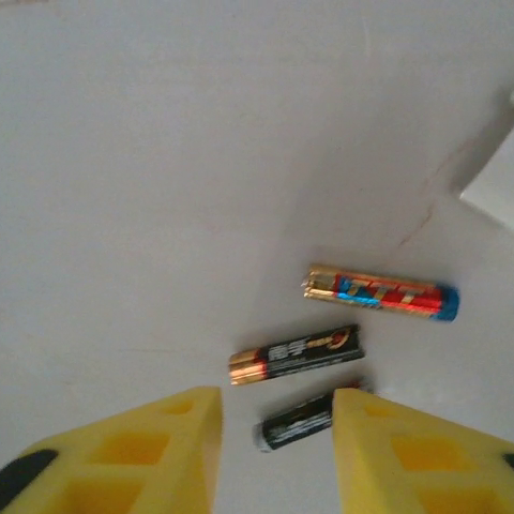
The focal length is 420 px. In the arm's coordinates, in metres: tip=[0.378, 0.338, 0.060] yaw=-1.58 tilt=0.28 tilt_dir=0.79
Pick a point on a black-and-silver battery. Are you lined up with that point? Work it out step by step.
Black-and-silver battery: at (310, 418)
Spot straight below the gripper: (302, 338)
Gap right in the image ≈ 0.002 m
Gap up in the image ≈ -0.027 m
Image right, in the arm's axes = (cos(yaw), sin(yaw)) = (cos(-1.58), sin(-1.58)) = (-0.009, -1.000)
Image up, in the arm's axes = (-sin(yaw), cos(yaw)) = (1.000, -0.009)
Move = gap right × image right + gap up × image up = 0.002 × (-0.009, -1.000) + (-0.027) × (1.000, -0.009) = (-0.027, -0.002) m
Target = tip + move = (0.378, 0.338) + (-0.027, -0.002) = (0.351, 0.336) m
Length of the move = √((-0.027)² + (-0.002)²) = 0.027 m
Lined up (within 0.02 m)? 0.027 ≥ 0.02, so no
